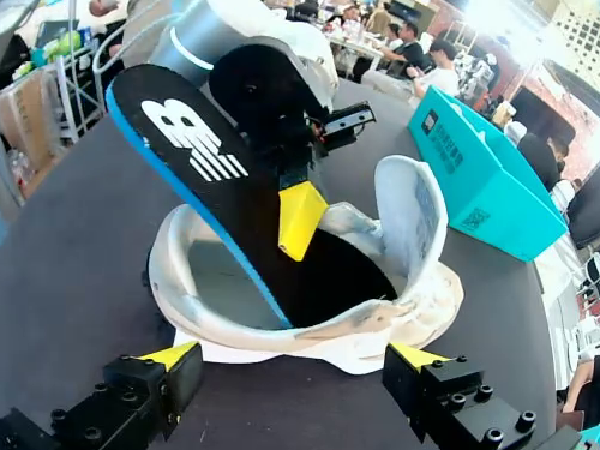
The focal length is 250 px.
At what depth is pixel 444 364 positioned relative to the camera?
0.219 ft

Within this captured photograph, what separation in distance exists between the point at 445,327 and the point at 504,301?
233 millimetres

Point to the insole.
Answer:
(201,165)

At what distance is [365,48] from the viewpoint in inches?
76.68

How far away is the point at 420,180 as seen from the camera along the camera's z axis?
117 mm

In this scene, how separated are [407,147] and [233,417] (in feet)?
1.853

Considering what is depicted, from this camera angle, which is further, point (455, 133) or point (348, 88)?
point (348, 88)

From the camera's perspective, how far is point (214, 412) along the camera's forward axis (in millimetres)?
148

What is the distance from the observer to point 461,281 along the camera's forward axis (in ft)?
0.995

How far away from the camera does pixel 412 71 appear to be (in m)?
1.823

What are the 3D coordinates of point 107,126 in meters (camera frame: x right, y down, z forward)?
(-0.335, -0.187, 0.327)

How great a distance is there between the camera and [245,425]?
0.147 meters

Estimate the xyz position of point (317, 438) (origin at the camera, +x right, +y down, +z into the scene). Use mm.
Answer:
(16, 172, 151)

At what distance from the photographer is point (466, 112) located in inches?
20.72

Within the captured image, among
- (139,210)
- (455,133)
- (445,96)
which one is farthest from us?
(445,96)

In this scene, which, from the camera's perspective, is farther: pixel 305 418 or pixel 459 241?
pixel 459 241

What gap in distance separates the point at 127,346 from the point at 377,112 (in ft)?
2.253

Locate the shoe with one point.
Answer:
(421, 279)

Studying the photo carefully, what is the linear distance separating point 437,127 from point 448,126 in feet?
0.126
